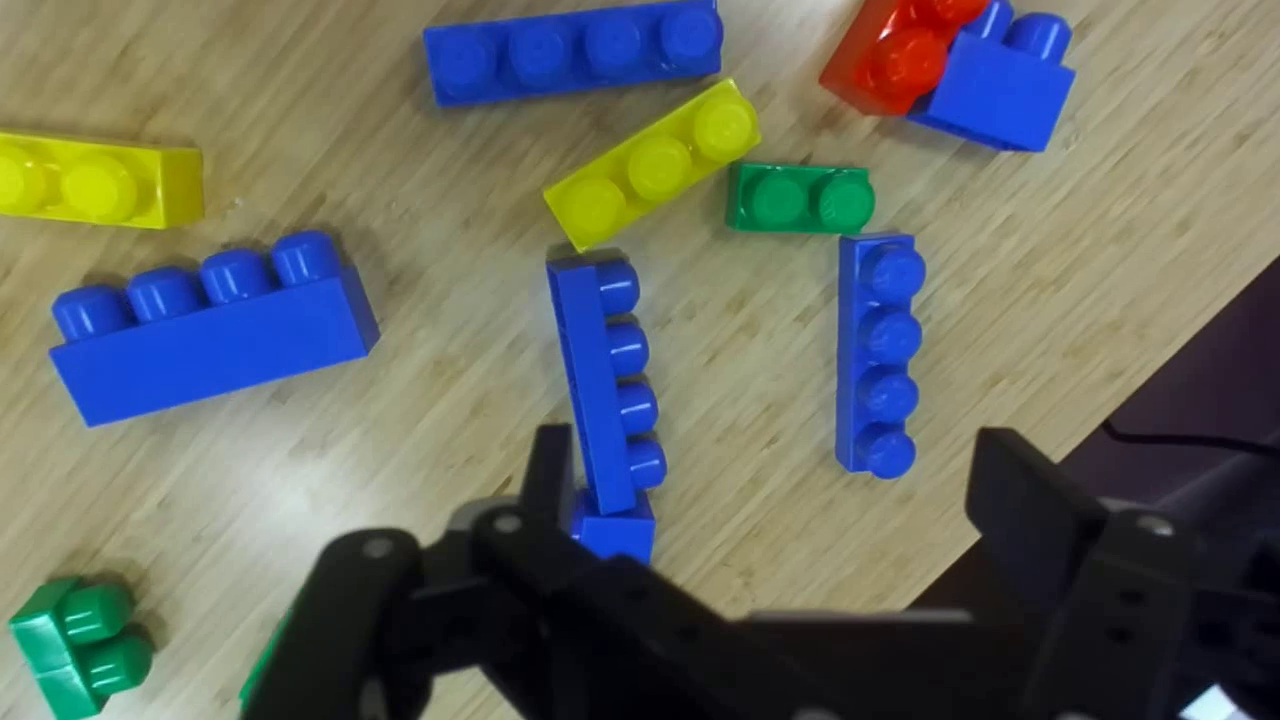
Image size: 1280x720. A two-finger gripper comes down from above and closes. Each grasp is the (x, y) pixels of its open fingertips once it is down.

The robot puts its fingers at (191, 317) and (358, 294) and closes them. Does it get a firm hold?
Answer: No

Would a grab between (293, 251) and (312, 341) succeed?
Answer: No

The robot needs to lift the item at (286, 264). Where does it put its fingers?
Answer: [[188, 248], [230, 397]]

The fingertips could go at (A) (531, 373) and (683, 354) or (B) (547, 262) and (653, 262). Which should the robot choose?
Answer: A

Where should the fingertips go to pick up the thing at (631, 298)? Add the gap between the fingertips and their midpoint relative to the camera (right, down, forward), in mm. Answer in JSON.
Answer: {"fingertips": [[558, 408], [672, 388]], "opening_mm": 58, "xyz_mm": [-12, 17, 368]}

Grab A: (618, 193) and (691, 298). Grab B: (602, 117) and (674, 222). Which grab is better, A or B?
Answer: B

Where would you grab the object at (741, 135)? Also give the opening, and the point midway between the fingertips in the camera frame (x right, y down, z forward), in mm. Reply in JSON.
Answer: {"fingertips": [[616, 112], [677, 218]], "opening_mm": 51, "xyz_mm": [4, -85, 315]}

